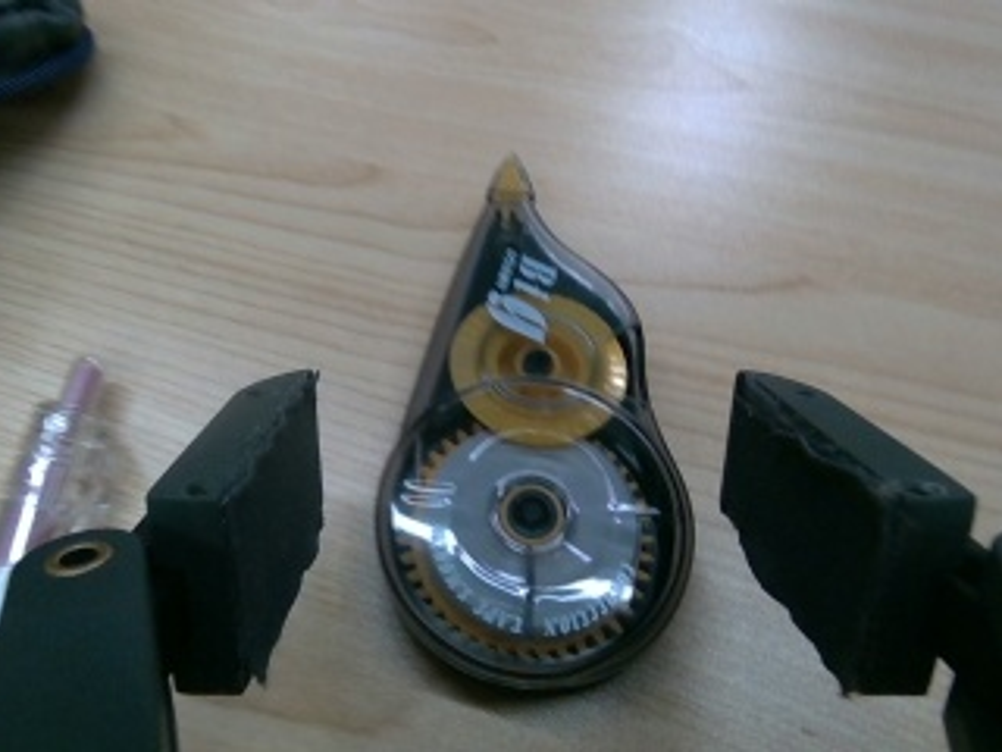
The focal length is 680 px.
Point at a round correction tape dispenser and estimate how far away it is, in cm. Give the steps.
Pixel: (537, 534)
Edge pixels: (413, 390), (679, 482)
Span in pixels = √((679 − 413)² + (482 − 390)²) = 281 px
Real span ≈ 4.0 cm
Distance = focal length × real span / span in pixels = 680 × 4.0 / 281 = 9.7 cm
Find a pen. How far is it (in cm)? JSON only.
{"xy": [57, 487], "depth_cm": 11.2}
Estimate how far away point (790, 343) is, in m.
0.139
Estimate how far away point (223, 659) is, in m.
0.066
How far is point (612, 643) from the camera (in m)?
0.099
